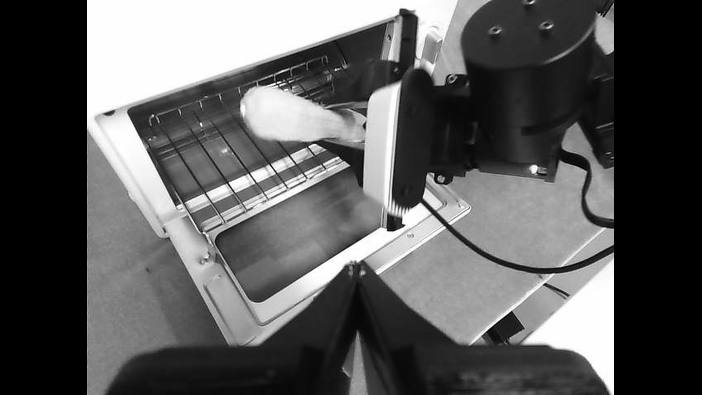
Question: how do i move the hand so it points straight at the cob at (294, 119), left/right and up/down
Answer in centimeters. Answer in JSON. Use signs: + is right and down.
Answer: {"right_cm": -3.8, "down_cm": -3.7}

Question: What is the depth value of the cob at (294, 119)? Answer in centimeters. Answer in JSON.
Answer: {"value_cm": 22.1}

